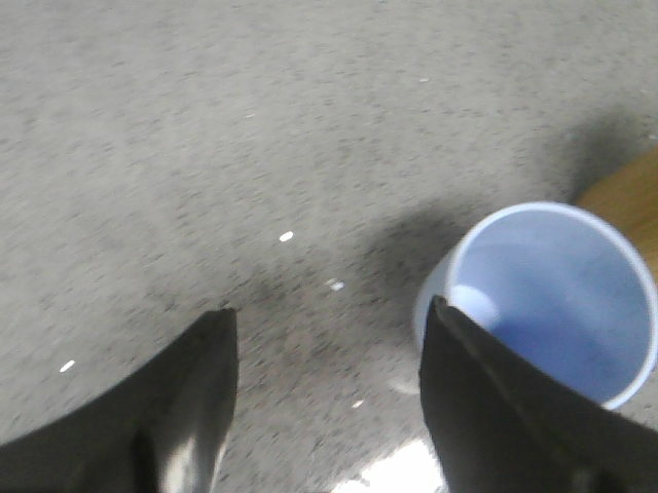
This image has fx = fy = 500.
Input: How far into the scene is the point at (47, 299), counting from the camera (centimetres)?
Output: 26.6 cm
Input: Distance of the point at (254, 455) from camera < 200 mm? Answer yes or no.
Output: No
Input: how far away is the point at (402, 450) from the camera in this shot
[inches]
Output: 10.3 in
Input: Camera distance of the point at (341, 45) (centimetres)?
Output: 32.7 cm
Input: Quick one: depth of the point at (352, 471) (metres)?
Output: 0.257 m
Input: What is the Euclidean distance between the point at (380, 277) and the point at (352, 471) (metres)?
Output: 0.101 m
